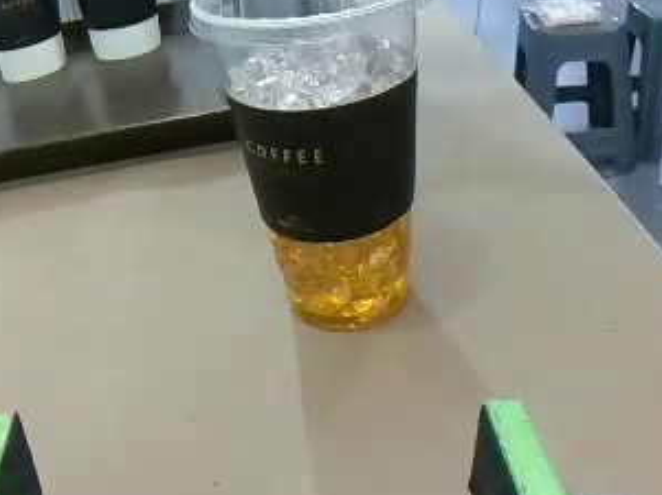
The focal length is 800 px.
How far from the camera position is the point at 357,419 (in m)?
0.30

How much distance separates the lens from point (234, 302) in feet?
1.24

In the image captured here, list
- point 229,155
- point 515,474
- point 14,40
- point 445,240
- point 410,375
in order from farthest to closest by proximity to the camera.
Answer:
point 14,40 → point 229,155 → point 445,240 → point 410,375 → point 515,474

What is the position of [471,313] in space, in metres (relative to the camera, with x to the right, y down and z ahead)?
(0.062, 0.030, 0.348)

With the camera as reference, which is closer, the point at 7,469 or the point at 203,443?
the point at 7,469

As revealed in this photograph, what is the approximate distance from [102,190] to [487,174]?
9.34 inches

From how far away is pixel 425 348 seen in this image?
334 millimetres

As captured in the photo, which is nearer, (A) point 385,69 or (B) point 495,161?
(A) point 385,69

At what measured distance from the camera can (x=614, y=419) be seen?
0.930 ft

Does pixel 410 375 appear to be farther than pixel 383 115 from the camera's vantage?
Yes

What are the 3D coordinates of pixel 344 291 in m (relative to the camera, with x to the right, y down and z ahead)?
(0.006, 0.019, 0.337)

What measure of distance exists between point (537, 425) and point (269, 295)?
14.6 cm

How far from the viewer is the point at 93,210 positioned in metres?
0.47

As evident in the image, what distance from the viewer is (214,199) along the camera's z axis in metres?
0.46

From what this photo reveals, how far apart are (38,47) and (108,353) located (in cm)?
40.1

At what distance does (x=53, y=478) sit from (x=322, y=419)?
109 millimetres

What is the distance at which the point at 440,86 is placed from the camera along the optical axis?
0.56 meters

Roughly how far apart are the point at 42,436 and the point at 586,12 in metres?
2.04

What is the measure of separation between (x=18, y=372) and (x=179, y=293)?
88mm

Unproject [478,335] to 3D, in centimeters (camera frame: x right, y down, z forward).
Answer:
(6.2, 3.8, 33.5)

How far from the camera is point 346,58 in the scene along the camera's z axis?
27.2 centimetres

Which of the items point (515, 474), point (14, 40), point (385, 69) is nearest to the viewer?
point (515, 474)

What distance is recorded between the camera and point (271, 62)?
27.2cm
